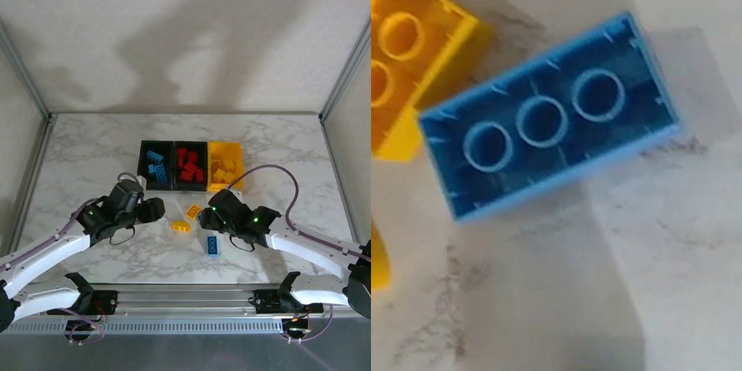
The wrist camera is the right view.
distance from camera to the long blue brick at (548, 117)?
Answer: Around 17.6 cm.
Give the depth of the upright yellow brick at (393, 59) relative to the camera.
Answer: About 18.6 cm.
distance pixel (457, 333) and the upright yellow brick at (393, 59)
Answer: My estimate is 8.3 cm.
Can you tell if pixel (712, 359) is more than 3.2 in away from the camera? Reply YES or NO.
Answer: YES.
